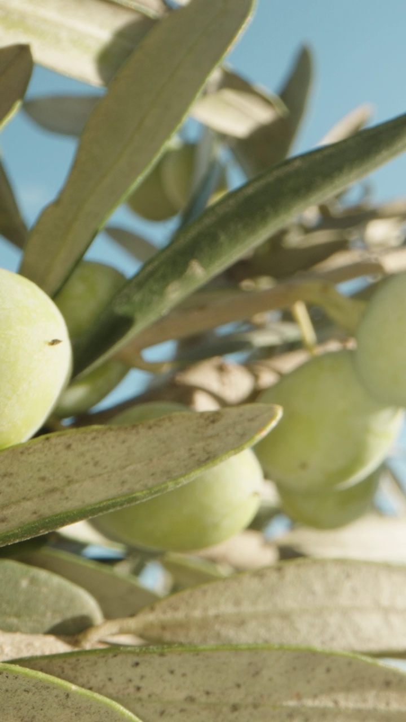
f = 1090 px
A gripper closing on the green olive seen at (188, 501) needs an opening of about 2 cm.
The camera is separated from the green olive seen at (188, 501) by 13 cm.
